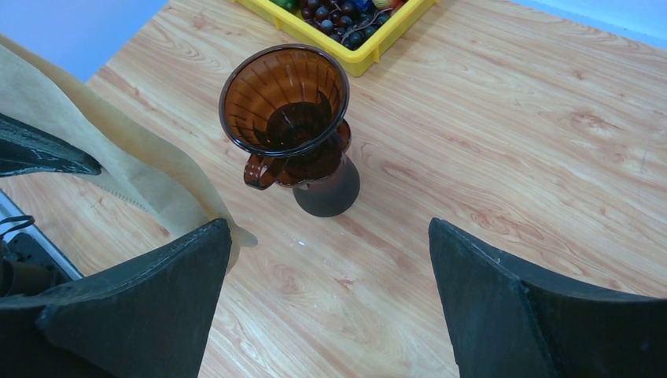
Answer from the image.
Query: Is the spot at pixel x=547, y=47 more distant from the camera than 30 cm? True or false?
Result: true
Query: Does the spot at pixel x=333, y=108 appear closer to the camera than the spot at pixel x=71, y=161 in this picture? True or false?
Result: false
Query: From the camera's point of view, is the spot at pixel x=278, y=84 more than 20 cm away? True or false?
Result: true
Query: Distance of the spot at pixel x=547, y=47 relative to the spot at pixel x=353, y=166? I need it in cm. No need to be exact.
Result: 34 cm
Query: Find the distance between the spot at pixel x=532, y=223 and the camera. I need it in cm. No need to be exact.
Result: 40 cm
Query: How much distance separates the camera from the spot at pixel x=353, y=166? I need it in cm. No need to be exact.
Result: 44 cm
